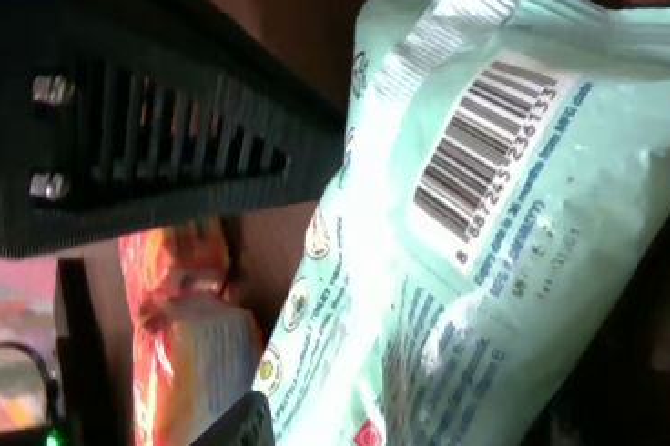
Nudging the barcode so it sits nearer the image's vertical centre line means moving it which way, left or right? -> left
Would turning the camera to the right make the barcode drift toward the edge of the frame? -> no
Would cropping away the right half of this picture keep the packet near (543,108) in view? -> no
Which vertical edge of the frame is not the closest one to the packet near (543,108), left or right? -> left
